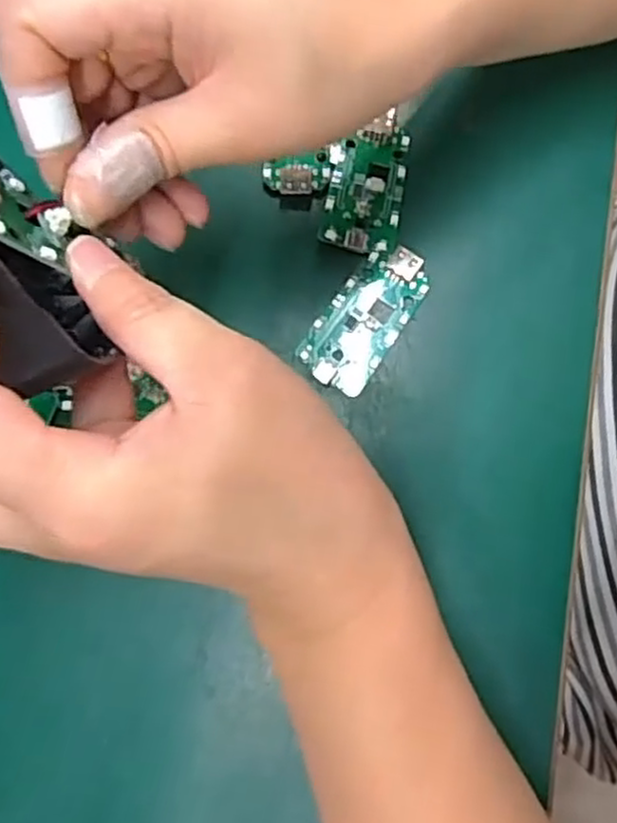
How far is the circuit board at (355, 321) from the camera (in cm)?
30.1
